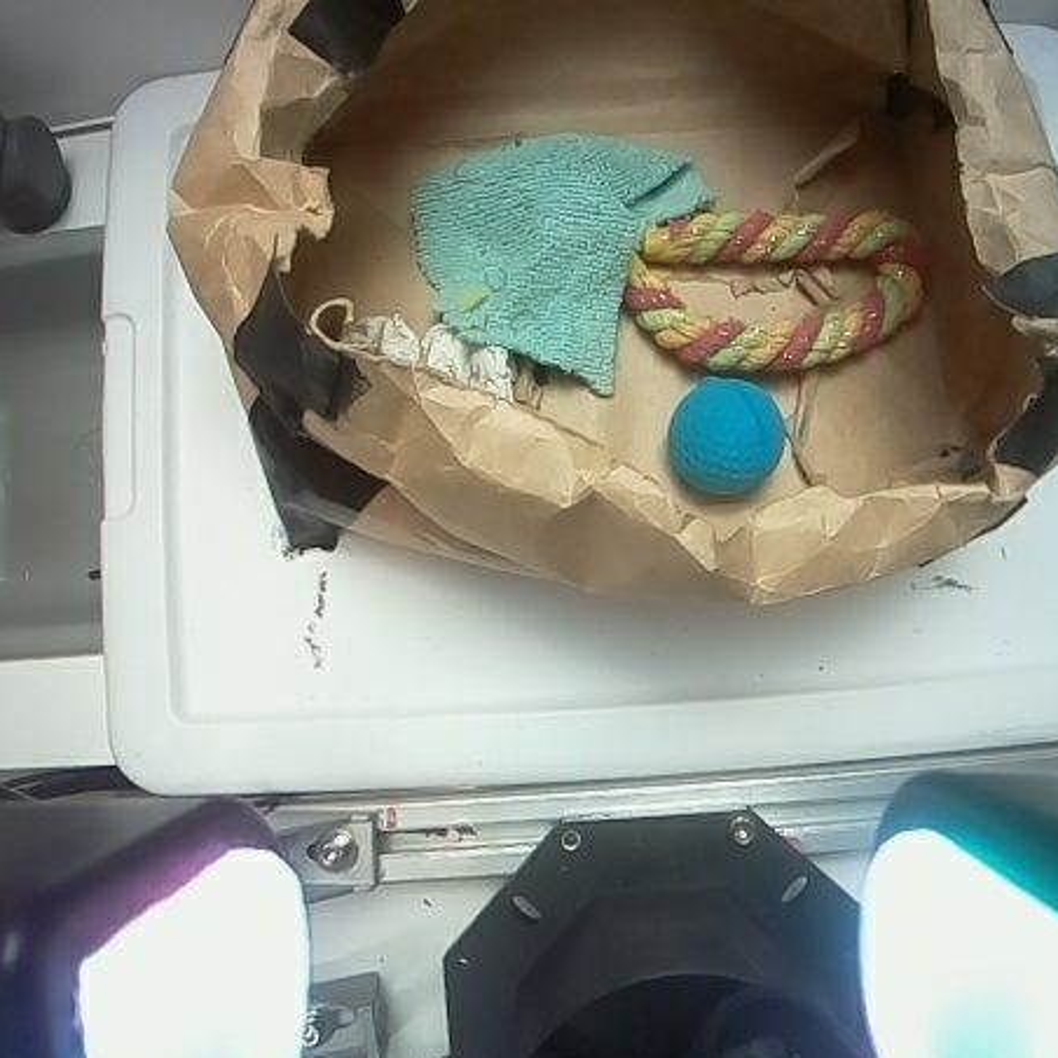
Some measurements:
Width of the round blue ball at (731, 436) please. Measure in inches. about 1.6 in
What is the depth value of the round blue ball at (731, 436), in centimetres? about 26.4 cm
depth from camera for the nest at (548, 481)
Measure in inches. about 7.3 in
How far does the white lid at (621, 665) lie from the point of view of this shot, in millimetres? about 282 mm
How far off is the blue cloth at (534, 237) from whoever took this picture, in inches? about 11.2 in
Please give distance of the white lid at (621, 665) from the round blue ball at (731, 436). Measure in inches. about 3.5 in
